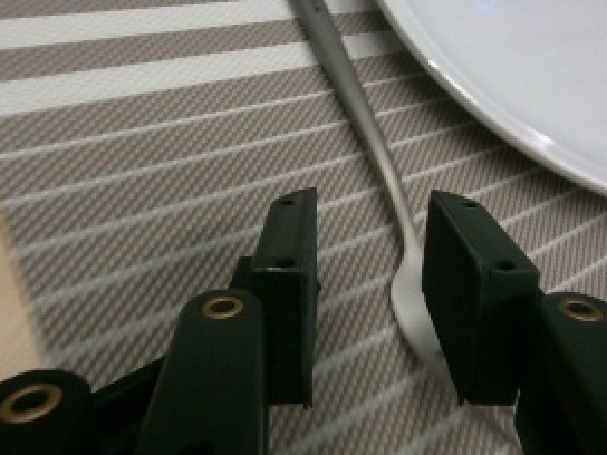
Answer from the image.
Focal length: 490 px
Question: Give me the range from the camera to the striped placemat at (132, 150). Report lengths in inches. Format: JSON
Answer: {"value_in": 5.1}

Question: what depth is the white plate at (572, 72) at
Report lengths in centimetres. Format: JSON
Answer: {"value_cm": 20.0}

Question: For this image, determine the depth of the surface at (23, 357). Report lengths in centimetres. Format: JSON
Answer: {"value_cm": 10.0}

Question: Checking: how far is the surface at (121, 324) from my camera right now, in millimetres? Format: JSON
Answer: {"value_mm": 108}

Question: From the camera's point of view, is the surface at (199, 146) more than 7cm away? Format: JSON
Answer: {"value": true}

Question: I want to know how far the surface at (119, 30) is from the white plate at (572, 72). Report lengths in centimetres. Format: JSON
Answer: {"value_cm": 17.9}

